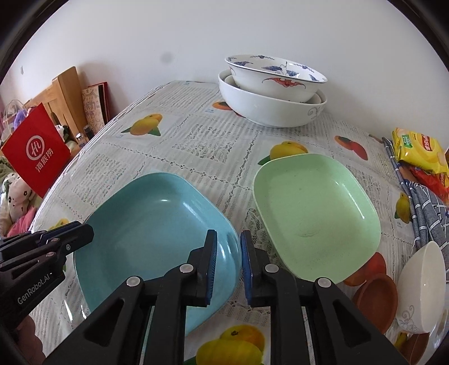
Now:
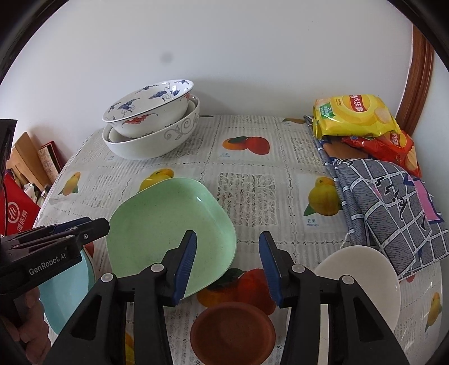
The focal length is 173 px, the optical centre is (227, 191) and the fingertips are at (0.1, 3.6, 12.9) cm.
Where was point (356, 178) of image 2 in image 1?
[426, 199]
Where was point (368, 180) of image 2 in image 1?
[430, 204]
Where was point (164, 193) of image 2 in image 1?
[305, 166]
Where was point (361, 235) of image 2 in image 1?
[425, 241]
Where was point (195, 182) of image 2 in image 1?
[340, 166]
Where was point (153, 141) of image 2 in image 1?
[293, 110]
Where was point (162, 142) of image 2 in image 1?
[299, 115]
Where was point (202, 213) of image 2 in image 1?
[342, 196]
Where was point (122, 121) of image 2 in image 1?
[270, 76]
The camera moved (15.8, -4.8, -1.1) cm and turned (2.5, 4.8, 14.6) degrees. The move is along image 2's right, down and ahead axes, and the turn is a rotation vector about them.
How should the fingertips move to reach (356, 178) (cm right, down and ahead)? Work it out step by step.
Match in image 1: (426, 199)
Lens distortion: too large to triangulate
Depth by eye ≈ 17.9 cm
Right of the camera ≈ 16.7 cm
Down from the camera ≈ -1.8 cm
From the fingertips = (right, down, depth) - fingertips = (16.7, -1.8, 17.9) - (0.1, 3.6, 12.9) = (16.6, -5.4, 5.0) cm
Between the fingers? no
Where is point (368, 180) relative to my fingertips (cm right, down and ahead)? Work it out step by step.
Match in image 1: (430, 204)
Lens distortion: too large to triangulate
Depth by eye ≈ 18.3 cm
Right of the camera ≈ 19.7 cm
Down from the camera ≈ -1.5 cm
From the fingertips = (right, down, depth) - fingertips = (19.7, -1.5, 18.3) - (0.1, 3.6, 12.9) = (19.6, -5.1, 5.4) cm
Between the fingers? no
